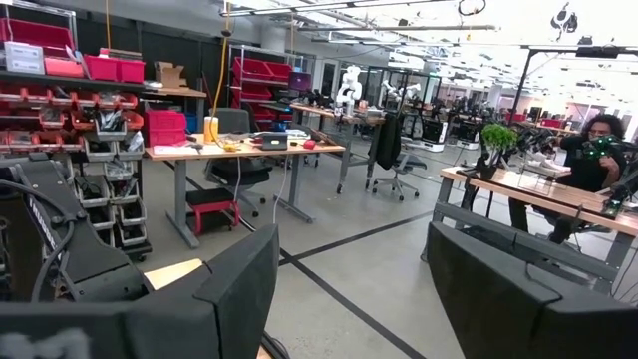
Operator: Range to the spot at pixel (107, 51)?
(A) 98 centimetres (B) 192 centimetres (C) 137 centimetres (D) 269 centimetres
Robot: B
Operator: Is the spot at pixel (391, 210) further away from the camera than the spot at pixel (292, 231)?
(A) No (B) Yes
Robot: B
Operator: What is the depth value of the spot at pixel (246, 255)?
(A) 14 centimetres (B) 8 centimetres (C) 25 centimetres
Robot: B
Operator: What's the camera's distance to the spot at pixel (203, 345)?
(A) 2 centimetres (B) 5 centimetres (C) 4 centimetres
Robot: B
